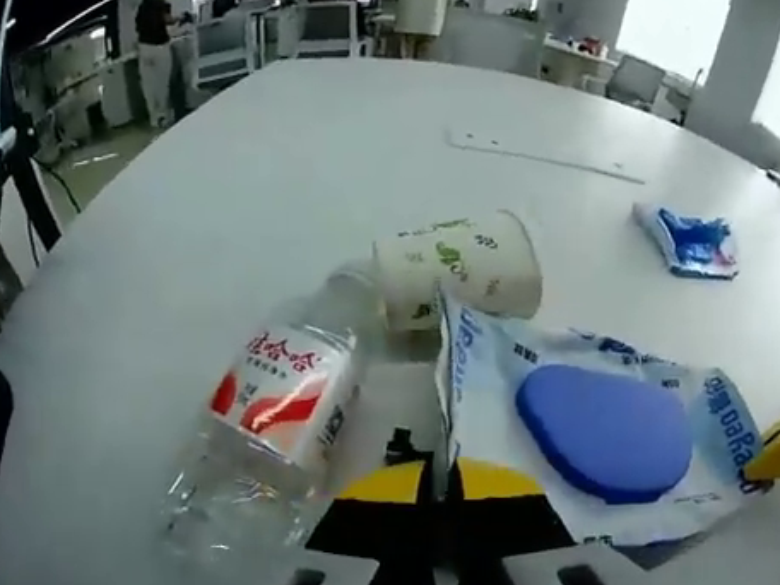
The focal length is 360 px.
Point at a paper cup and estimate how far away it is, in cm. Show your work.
Location: (460, 265)
Endpoints: (384, 290), (535, 259)
Size in the image = √((535 − 384)² + (290 − 259)²) = 154 px
True size ≈ 7.7 cm
Distance from the camera = focal length × true size ÷ size in the image = 360 × 7.7 ÷ 154 = 18.0 cm
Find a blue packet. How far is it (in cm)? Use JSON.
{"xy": [686, 238], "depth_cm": 32.0}
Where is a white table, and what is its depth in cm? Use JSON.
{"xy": [224, 185], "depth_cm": 30.1}
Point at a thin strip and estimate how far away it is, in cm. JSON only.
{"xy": [551, 158], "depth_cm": 43.0}
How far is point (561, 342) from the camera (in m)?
0.179
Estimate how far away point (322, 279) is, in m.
0.233
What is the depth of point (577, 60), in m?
2.661
